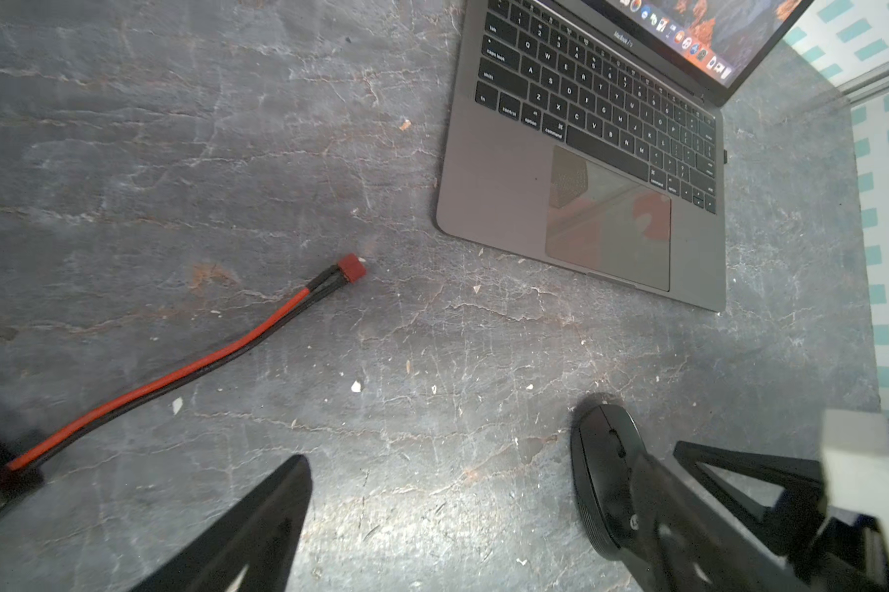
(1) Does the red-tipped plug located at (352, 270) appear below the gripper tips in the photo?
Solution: No.
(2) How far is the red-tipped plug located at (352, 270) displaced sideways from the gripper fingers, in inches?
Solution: 2.5 in to the left.
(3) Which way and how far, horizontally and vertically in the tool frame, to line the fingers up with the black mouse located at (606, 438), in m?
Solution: 0.099 m to the right / 0.108 m down.
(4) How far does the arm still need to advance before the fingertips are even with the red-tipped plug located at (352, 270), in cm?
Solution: 10.6 cm.
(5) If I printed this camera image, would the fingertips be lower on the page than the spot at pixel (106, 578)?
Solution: No.
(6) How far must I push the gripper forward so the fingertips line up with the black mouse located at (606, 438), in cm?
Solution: 10.2 cm.
